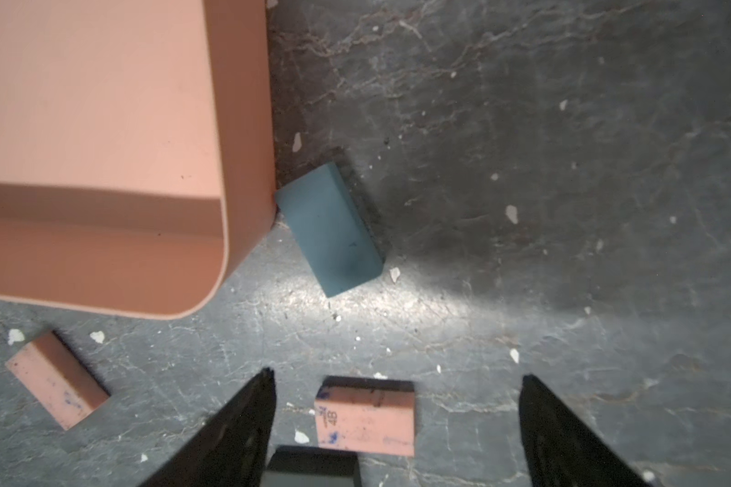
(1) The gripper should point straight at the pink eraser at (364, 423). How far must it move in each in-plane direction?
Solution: Left: 1.7 centimetres, down: 4.9 centimetres
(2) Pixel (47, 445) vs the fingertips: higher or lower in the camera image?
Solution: Lower
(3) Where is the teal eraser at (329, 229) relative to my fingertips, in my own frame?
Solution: Left: 2.8 centimetres, up: 3.1 centimetres, forward: 3.9 centimetres
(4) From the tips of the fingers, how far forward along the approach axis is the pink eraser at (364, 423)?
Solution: 2.0 centimetres
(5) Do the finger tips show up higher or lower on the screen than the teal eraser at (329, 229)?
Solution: Lower
